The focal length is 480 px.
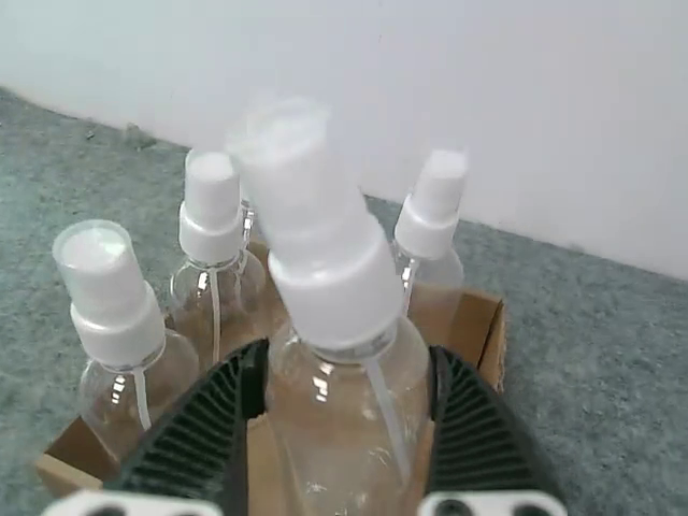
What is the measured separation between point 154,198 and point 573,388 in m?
0.367

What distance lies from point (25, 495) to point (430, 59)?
37.2 centimetres

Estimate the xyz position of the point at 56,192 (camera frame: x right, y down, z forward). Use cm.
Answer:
(-26.8, -6.0, 43.8)

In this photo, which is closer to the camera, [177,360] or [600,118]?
[177,360]

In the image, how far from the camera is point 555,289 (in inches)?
14.57

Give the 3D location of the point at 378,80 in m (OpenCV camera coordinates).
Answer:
(0.020, -0.148, 0.400)

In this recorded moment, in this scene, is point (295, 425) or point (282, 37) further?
point (282, 37)

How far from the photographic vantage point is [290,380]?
11.4 centimetres

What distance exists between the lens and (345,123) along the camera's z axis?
0.434 m

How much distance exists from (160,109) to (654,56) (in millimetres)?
443

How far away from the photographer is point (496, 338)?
26.7 centimetres

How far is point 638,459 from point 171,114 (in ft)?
1.626

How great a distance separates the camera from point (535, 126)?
1.226ft

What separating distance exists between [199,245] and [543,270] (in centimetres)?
29.1

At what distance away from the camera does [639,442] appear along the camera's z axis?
0.276 m

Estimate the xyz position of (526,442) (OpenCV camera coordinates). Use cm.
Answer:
(3.2, 3.4, 9.0)

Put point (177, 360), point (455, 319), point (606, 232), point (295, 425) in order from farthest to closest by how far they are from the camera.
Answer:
point (606, 232), point (455, 319), point (177, 360), point (295, 425)

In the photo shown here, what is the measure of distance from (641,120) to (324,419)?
0.340 m

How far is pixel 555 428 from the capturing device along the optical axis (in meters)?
0.279

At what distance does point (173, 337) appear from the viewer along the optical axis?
176 mm

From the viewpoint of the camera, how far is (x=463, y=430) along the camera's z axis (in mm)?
94

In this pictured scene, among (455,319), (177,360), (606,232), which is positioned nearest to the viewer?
(177,360)

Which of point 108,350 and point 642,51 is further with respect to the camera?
point 642,51
